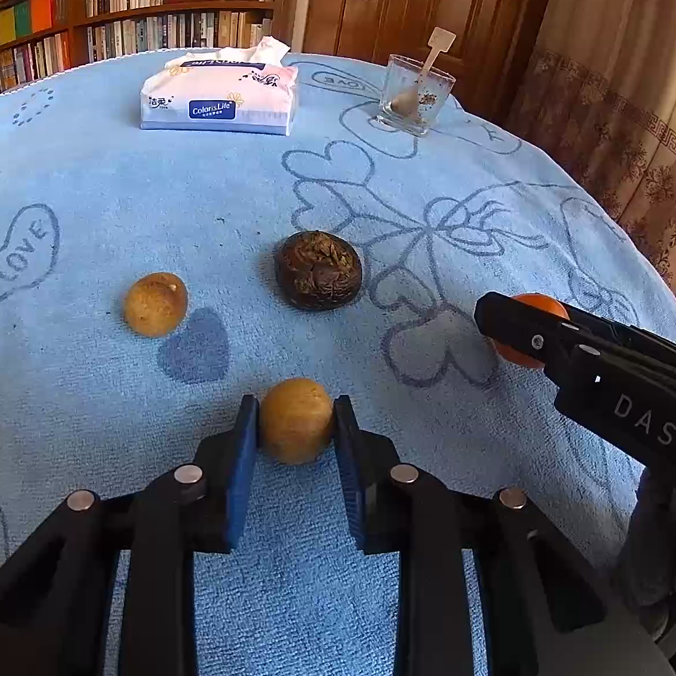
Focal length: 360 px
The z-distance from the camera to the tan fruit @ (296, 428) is 0.11 m.
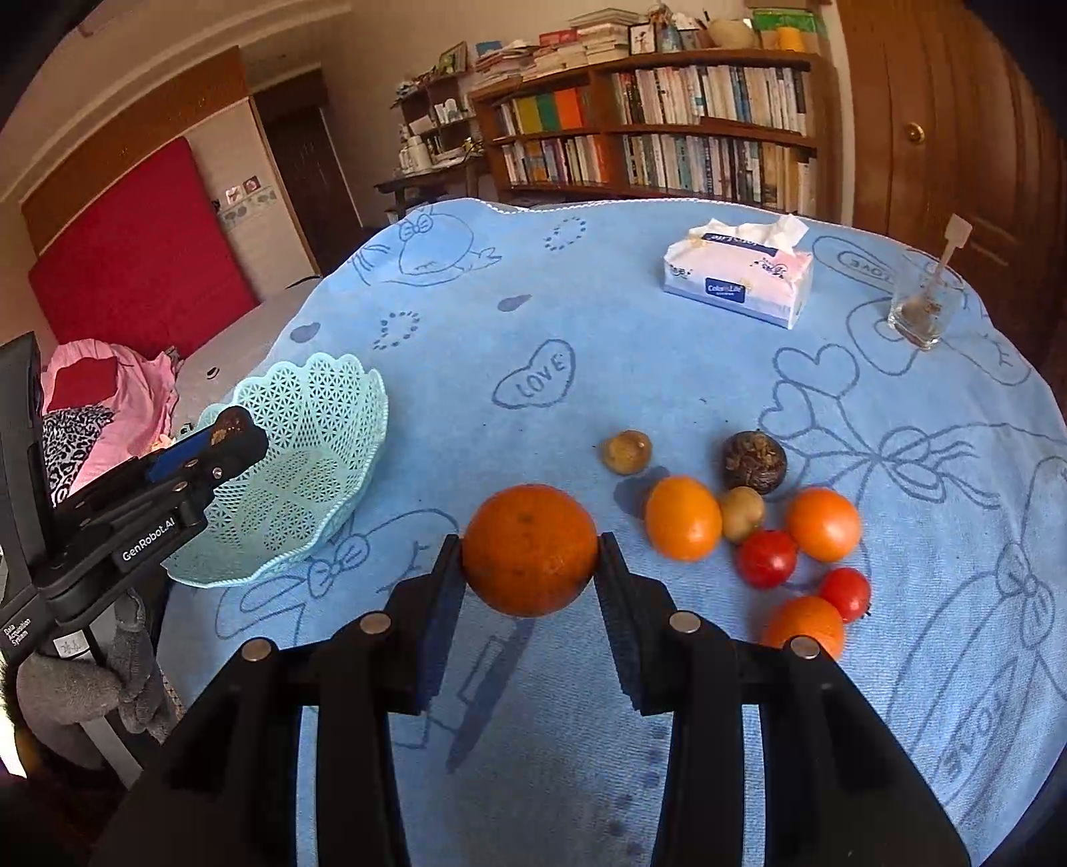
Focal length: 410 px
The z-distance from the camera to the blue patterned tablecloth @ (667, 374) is 0.28 m.
